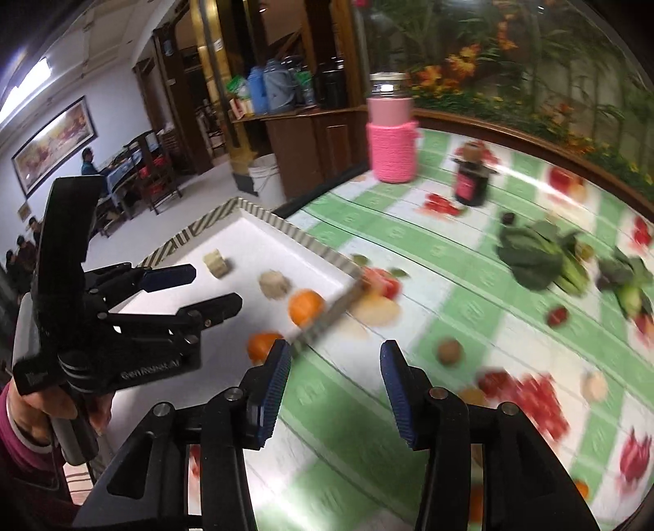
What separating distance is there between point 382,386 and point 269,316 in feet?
0.396

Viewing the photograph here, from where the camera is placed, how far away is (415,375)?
8.7cm

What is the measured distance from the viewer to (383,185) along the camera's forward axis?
0.387 metres

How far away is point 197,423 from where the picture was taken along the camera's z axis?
0.205 feet

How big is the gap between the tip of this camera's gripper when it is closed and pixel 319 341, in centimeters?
8.7

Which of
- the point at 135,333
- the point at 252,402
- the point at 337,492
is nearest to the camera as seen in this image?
the point at 252,402

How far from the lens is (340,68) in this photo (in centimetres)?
101.0

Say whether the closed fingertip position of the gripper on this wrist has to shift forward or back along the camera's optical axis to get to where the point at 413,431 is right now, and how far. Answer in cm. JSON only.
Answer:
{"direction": "back", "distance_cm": 6.5}

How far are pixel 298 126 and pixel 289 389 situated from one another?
141.6 cm

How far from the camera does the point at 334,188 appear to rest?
1.281 feet

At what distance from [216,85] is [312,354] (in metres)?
2.282

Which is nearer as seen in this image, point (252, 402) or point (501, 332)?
point (252, 402)

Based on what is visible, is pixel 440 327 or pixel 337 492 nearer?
pixel 337 492

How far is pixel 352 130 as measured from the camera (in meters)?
1.209

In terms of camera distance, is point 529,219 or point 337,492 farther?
point 529,219

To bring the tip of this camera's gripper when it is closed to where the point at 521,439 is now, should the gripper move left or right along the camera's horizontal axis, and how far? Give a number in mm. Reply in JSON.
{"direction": "right", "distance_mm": 55}

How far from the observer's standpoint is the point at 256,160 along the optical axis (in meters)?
1.767

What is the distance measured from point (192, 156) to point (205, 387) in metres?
3.764

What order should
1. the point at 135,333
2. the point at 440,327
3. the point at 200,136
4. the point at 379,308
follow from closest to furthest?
the point at 135,333, the point at 440,327, the point at 379,308, the point at 200,136

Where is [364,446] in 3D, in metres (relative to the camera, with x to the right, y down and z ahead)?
(0.021, 0.116, 0.149)

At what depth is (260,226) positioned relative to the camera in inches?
12.19

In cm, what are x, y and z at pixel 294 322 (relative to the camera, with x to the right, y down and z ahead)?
(-3.3, 3.4, 20.8)

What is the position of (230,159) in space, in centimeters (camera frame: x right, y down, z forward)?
(-96.5, -114.2, 201.7)

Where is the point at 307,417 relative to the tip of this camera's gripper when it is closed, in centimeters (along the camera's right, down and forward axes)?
(-2.1, 6.5, 3.9)

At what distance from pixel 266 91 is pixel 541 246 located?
1.596 m

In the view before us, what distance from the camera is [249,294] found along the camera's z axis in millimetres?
250

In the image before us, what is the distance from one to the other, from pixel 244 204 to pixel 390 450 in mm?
321
